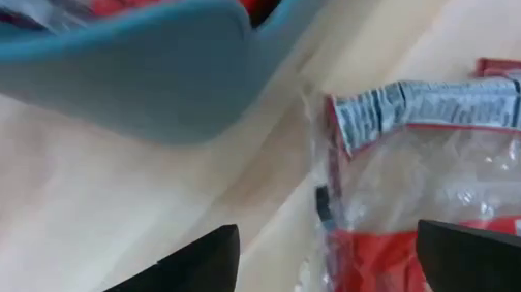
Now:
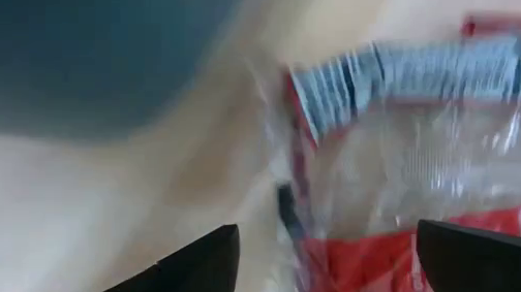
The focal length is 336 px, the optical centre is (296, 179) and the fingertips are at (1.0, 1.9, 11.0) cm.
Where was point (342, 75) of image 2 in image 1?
[372, 104]
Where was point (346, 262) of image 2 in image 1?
[369, 252]
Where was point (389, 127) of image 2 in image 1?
[409, 146]
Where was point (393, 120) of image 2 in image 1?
[412, 140]
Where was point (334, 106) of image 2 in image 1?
[365, 128]
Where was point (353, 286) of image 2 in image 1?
[373, 272]
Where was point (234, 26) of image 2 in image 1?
[287, 61]
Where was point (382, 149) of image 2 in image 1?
[403, 163]
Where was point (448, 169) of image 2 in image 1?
[455, 182]
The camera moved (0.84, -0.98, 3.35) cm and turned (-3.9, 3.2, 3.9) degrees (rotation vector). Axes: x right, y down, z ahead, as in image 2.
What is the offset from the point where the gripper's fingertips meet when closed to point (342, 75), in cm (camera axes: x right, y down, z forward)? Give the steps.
In image 1: (372, 104)
Lens distortion: small
Without the rotation = (372, 104) rotated by (3.9, -3.2, -3.9) degrees = (348, 76)
Disparity in x = 348 − 342 = 6 px, too small to triangulate
Depth ≈ 14.5 cm
Right of the camera = (x − centre x) × depth / focal length = (342 − 296) × 14.5 / 336 = 2.0 cm
Down from the camera = (y − centre y) × depth / focal length = (75 − 179) × 14.5 / 336 = -4.5 cm
Offset = (right, down, depth) − fingertips = (2.0, -4.5, 14.5) − (1.0, 1.9, 11.0) = (1.0, -6.4, 3.5) cm
Between the fingers? no
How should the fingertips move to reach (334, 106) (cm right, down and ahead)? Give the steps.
In image 1: (365, 128)
Lens distortion: small
Without the rotation = (365, 128) rotated by (3.9, -3.2, -3.9) degrees = (342, 101)
Disparity in x = 342 − 334 = 8 px, too small to triangulate
Depth ≈ 14.5 cm
Right of the camera = (x − centre x) × depth / focal length = (334 − 296) × 14.5 / 336 = 1.6 cm
Down from the camera = (y − centre y) × depth / focal length = (106 − 179) × 14.5 / 336 = -3.2 cm
Offset = (right, down, depth) − fingertips = (1.6, -3.2, 14.5) − (1.0, 1.9, 11.0) = (0.6, -5.1, 3.5) cm
Between the fingers? no
